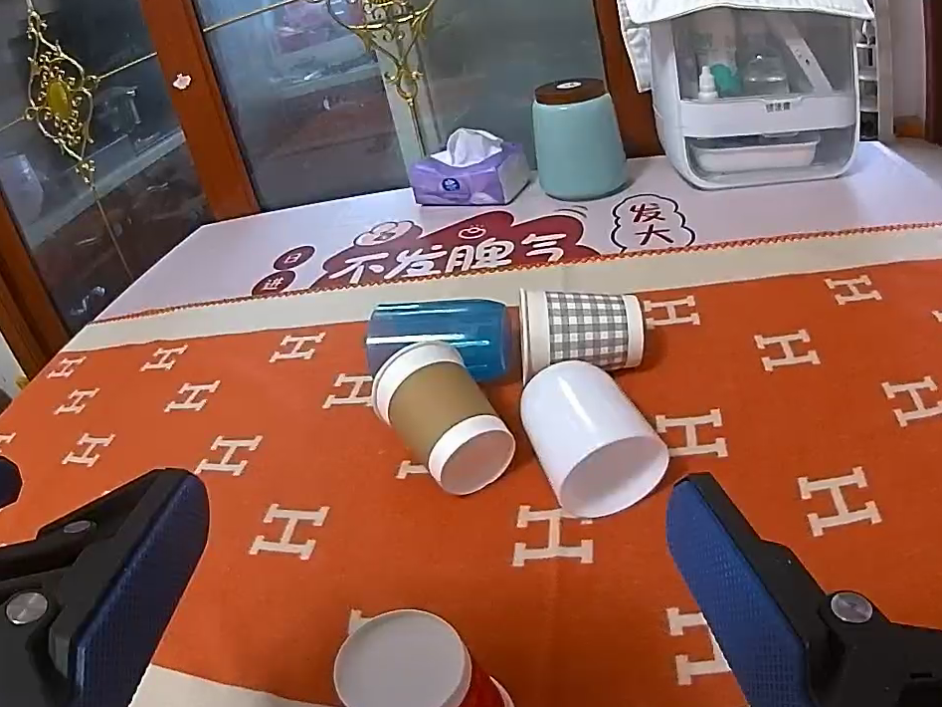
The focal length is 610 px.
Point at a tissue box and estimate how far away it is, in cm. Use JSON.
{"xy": [470, 171], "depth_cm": 81.7}
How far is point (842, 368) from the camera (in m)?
0.399
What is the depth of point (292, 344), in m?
0.629
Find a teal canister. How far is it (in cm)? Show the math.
Pixel: (577, 141)
Edges: (534, 147), (619, 132)
Span in the image = √((619 - 534)² + (147 - 132)²) = 86 px
True span ≈ 11.3 cm
Depth = focal length · true span / span in the image = 610 · 11.3 / 86 = 80.2 cm
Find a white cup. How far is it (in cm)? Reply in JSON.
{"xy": [591, 435], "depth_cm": 33.9}
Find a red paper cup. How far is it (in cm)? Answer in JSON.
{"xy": [427, 705], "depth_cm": 20.3}
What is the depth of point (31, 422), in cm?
60.8
